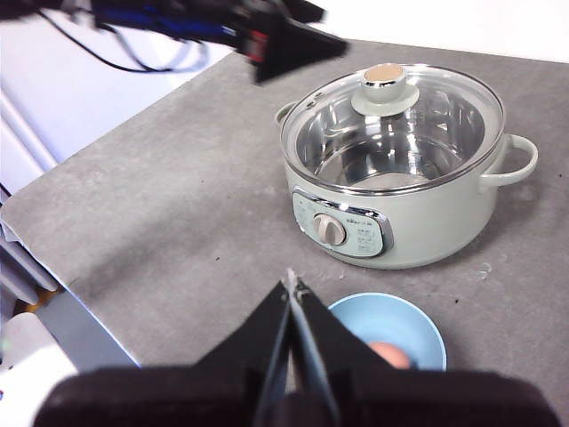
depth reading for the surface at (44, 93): 1.352 m
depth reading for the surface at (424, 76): 0.487 m
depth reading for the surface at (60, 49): 1.333 m
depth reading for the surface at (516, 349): 0.380 m
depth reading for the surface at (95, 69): 1.437 m
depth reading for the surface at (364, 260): 0.442 m
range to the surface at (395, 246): 0.414 m
